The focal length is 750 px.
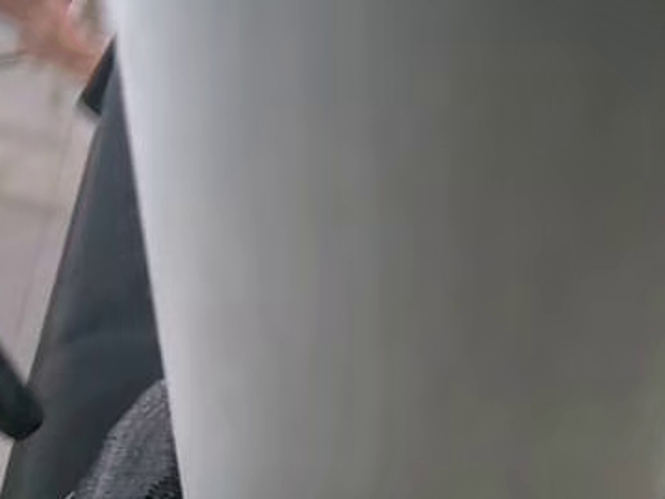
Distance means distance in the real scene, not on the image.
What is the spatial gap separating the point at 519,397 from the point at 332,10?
29 millimetres

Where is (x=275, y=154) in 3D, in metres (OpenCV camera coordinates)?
(-0.004, -0.006, 0.047)

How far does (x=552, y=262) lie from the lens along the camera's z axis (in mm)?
48

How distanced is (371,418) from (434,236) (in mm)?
15

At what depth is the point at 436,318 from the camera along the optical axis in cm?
5.0

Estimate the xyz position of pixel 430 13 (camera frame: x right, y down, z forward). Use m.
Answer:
(0.005, -0.012, 0.041)

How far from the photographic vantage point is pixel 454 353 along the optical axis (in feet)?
0.168

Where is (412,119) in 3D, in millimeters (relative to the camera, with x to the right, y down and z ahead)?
(5, -7, 44)

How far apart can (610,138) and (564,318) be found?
0.49 inches

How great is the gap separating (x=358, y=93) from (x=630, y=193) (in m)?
0.018

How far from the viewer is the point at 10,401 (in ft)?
0.622

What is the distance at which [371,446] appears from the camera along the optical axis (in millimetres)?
55

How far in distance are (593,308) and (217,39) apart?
0.097ft

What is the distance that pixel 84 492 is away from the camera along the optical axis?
0.066 meters

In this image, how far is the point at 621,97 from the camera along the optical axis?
0.043 metres

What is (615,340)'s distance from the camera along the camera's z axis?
5.2 cm

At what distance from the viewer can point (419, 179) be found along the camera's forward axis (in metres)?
0.046
